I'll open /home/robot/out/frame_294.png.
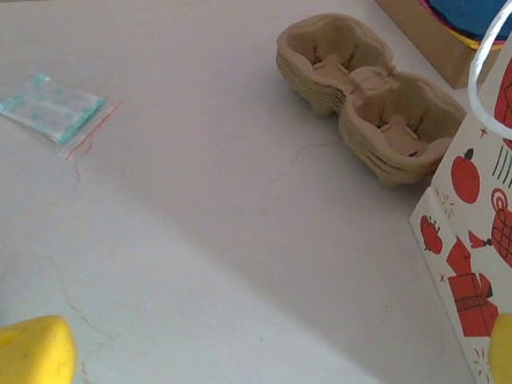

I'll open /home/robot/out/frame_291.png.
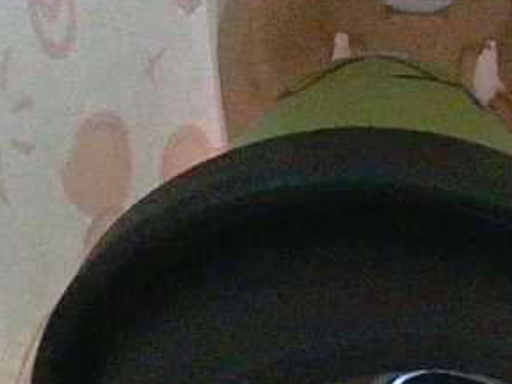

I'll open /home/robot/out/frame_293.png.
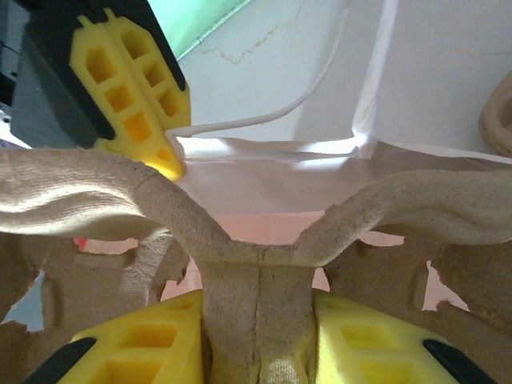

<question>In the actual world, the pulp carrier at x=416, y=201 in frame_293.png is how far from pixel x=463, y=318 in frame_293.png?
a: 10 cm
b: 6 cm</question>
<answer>b</answer>
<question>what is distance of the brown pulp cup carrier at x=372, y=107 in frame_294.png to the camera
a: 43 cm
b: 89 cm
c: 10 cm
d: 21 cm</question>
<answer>a</answer>
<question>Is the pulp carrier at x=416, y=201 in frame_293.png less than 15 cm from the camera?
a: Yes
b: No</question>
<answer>a</answer>
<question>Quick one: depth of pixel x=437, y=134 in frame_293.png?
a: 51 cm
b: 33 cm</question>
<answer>b</answer>
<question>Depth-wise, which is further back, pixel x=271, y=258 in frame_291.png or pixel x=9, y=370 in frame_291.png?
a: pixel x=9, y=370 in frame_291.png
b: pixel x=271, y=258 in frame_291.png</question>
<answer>a</answer>
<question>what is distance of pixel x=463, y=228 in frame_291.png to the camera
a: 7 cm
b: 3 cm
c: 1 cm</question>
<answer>a</answer>
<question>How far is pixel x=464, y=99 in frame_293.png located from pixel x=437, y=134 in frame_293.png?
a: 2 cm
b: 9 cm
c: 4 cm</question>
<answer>c</answer>
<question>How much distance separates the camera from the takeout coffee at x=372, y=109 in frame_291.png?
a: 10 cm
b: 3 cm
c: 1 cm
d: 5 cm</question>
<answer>a</answer>
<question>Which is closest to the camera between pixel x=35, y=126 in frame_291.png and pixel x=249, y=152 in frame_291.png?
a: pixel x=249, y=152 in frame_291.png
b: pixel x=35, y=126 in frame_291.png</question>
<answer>a</answer>
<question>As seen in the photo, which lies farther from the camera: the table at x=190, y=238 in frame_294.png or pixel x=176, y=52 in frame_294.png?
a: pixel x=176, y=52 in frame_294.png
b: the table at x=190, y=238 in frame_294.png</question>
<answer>a</answer>
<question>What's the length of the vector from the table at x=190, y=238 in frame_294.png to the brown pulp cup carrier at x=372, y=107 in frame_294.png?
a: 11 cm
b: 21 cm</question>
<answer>b</answer>
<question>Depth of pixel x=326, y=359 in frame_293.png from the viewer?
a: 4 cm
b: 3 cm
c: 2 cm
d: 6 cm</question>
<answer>d</answer>
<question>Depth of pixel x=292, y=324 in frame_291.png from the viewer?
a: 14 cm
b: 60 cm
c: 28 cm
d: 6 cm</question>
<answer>d</answer>
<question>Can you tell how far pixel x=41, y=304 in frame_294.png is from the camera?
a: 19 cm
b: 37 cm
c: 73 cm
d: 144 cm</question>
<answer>b</answer>
